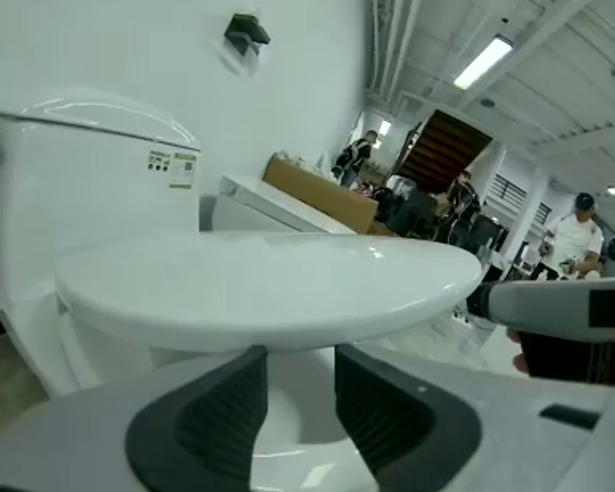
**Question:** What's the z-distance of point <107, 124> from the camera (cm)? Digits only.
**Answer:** 26.1

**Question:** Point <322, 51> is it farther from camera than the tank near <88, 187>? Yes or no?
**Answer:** yes

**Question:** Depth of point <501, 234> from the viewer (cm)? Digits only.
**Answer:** 400.7

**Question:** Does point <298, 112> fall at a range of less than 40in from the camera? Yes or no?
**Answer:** no

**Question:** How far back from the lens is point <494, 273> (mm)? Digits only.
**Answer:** 3520

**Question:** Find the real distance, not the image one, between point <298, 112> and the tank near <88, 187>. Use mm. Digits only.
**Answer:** 1715

